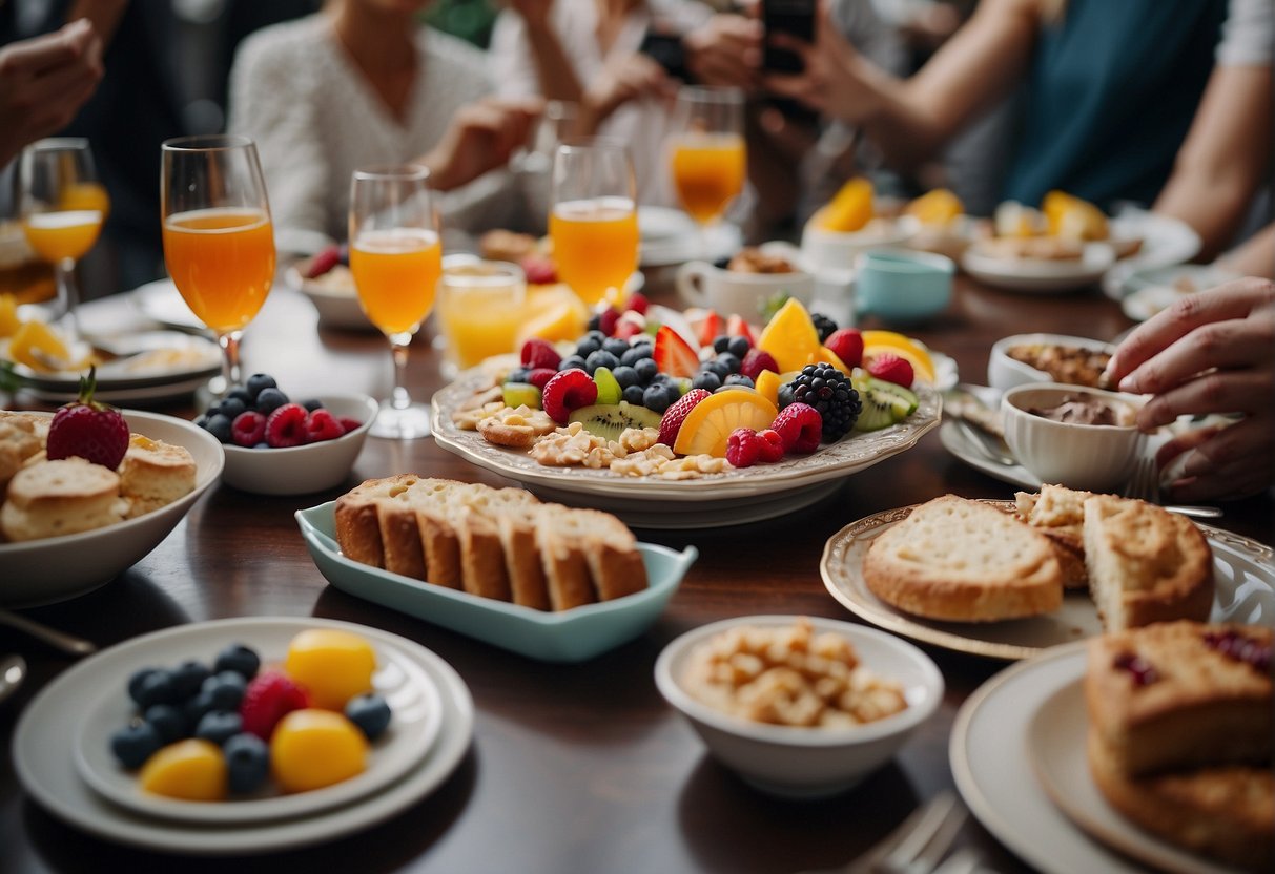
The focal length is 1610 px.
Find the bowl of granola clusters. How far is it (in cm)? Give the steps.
Location: (798, 698)
Edges: (656, 684), (933, 710)
Apparent span = √((933 − 656)² + (710 − 684)²) = 278 px
Real span ≈ 11.6 cm
Depth = focal length × real span ÷ apparent span = 1610 × 11.6 ÷ 278 = 67.2 cm
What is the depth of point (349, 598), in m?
0.812
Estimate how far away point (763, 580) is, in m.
0.839
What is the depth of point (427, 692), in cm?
68.9
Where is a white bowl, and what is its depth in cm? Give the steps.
Location: (806, 746)
Edges: (669, 702), (936, 707)
Apparent span = √((936 − 669)² + (707 − 702)²) = 267 px
Real span ≈ 10.9 cm
Depth = focal length × real span ÷ apparent span = 1610 × 10.9 ÷ 267 = 65.7 cm
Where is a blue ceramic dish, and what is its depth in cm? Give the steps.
Location: (502, 616)
Edges: (319, 569), (652, 620)
Apparent span = √((652 − 319)² + (620 − 569)²) = 337 px
Real span ≈ 15.7 cm
Depth = focal length × real span ÷ apparent span = 1610 × 15.7 ÷ 337 = 75.0 cm
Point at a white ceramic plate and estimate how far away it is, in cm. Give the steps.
Location: (694, 492)
Edges: (437, 442), (916, 442)
Apparent span = 916 − 437 = 479 px
Real span ≈ 26.1 cm
Depth = focal length × real span ÷ apparent span = 1610 × 26.1 ÷ 479 = 87.7 cm
